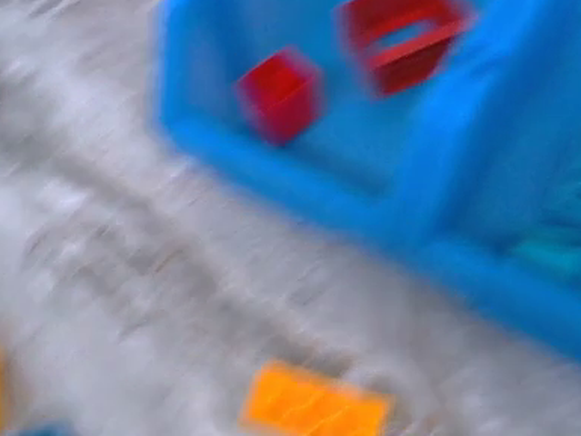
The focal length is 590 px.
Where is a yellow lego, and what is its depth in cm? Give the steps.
Position in the image: (295, 403)
Edge pixels: (252, 386), (378, 435)
Apparent size = sqrt((378 - 252)^2 + (435 - 386)^2) = 135 px
Actual size: about 6.5 cm
Depth = focal length * actual size / apparent size = 590 * 6.5 / 135 = 28.4 cm
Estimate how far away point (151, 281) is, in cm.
35.6
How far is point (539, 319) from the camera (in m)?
0.263
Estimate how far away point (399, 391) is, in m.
0.302
